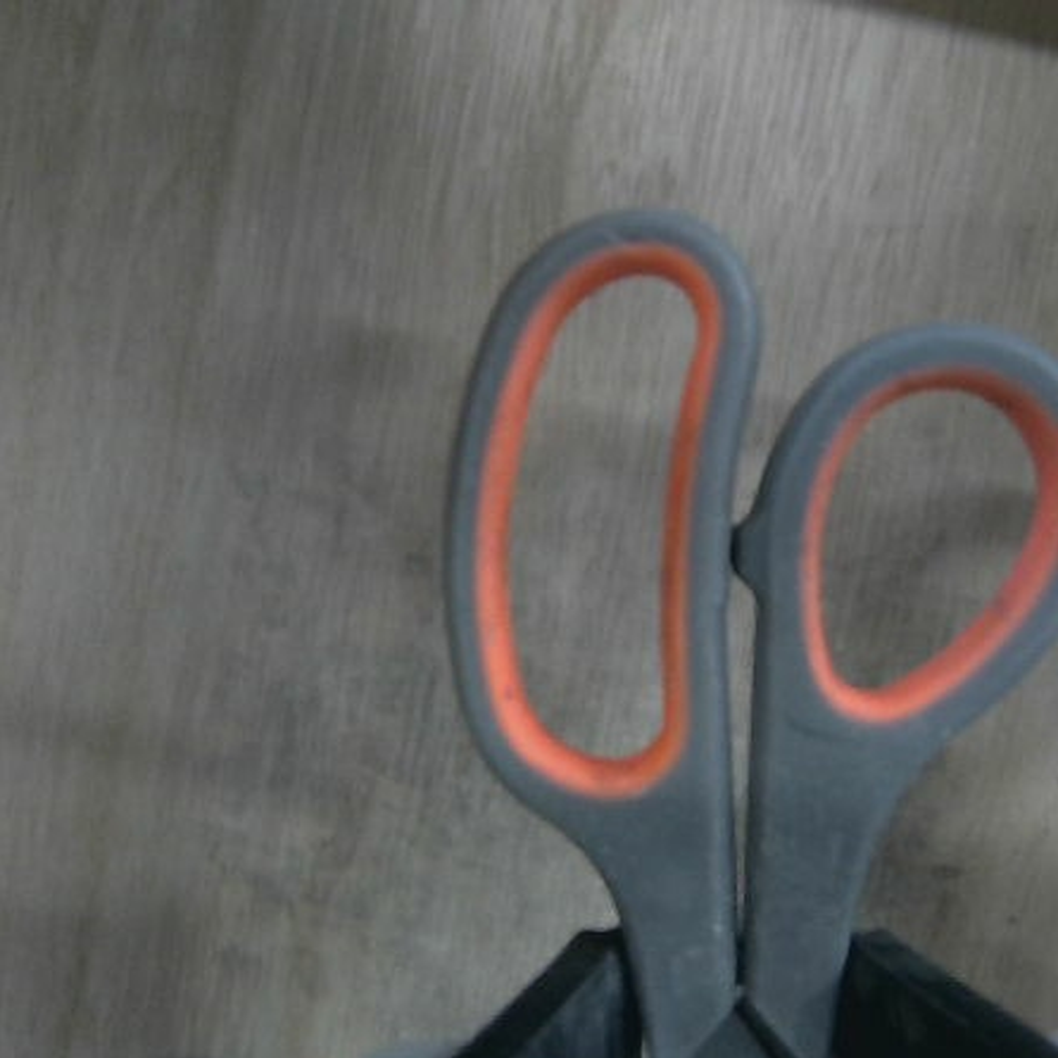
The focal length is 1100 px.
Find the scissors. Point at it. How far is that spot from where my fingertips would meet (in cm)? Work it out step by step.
Where the fingertips would meet: pixel (728, 972), depth ≈ 16.0 cm
Scissors: pixel (840, 747), depth ≈ 12.6 cm
Ahead = object depth - fingertip depth = 12.6 - 16.0 = -3.4 cm
Right of the fingertips ≈ 1.0 cm
Down from the fingertips ≈ -3.8 cm
Total distance = √(ahead² + right² + down²) = √((-3.4)² + 1.0² + (-3.8)²) = 5.2 cm
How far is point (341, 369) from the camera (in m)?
0.175
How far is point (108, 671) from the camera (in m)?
0.182
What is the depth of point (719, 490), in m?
0.129
